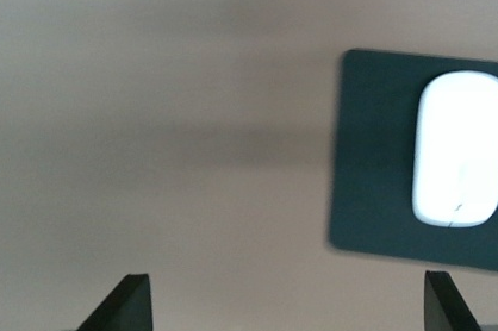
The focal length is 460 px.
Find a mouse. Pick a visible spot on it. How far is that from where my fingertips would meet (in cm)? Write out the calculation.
Where the fingertips would meet: pixel (290, 280), depth: about 16.4 cm
Mouse: pixel (465, 118), depth: about 29.4 cm
Forward = object depth - fingertip depth = 29.4 - 16.4 = 13.0 cm
Right of the fingertips: about 10.3 cm
Down from the fingertips: about -5.5 cm
Straight-line distance = sqrt(forward^2 + right^2 + down^2) = sqrt(13.0^2 + 10.3^2 + (-5.5)^2) = 17.5 cm
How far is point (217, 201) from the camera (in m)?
0.365
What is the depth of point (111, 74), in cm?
34.2
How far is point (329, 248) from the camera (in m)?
0.366
